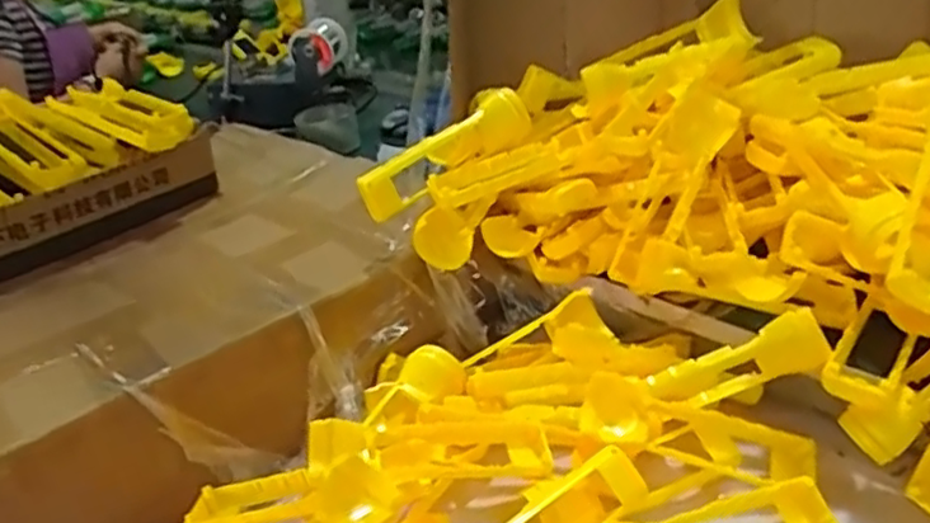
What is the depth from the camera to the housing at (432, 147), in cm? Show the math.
Edges: (362, 200), (523, 103)
True size across the line of sight ≈ 16.4 cm
Size in the image = √((523 − 362)² + (200 − 103)²) = 188 px
Focal length ≈ 770 px
Depth = focal length × true size ÷ size in the image = 770 × 16.4 ÷ 188 = 67.2 cm
